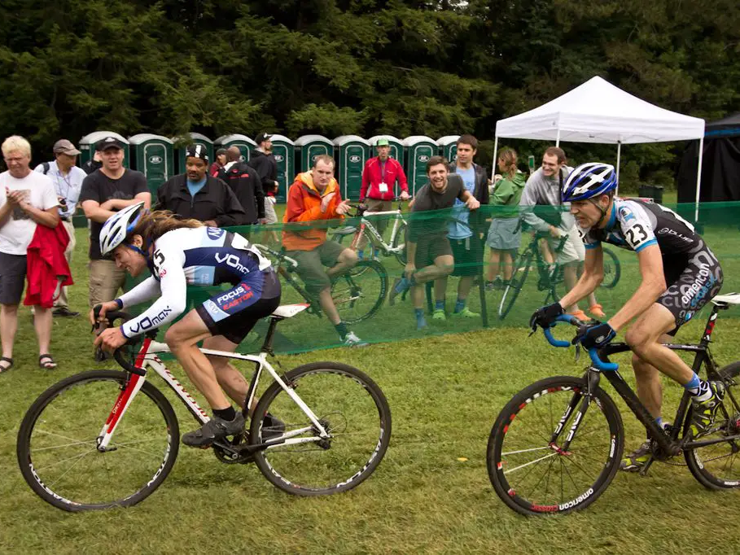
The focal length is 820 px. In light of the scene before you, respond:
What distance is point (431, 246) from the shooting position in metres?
8.51

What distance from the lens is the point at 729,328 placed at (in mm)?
8976

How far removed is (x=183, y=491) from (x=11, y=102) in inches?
1011

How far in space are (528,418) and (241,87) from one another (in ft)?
98.7

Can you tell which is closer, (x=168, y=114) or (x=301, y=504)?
(x=301, y=504)

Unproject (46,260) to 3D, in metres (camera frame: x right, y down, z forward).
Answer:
(-2.89, -0.16, 7.30)

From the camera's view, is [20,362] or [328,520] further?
[20,362]

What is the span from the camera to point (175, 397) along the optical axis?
22.0 ft

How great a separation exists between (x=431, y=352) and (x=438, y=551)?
3927mm

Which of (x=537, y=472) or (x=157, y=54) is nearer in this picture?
(x=537, y=472)

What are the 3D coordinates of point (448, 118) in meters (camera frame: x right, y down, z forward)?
(3.30, -6.73, 34.80)

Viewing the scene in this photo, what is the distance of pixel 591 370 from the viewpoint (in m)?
4.37

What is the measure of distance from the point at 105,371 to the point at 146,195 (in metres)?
3.41

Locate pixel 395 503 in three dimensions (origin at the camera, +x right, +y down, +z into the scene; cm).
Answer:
(14, 129, 468)

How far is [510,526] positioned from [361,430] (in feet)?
3.42

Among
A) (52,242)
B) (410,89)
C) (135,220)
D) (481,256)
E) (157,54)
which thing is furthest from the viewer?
(410,89)

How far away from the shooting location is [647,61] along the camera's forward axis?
38251mm

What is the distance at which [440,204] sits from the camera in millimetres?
8643

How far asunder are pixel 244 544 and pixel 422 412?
229cm

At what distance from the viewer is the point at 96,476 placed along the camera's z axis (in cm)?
478

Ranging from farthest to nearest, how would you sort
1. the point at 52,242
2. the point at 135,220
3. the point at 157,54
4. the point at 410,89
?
the point at 410,89 → the point at 157,54 → the point at 52,242 → the point at 135,220

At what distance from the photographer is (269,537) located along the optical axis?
4.27m

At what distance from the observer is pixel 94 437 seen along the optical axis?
4.72 m
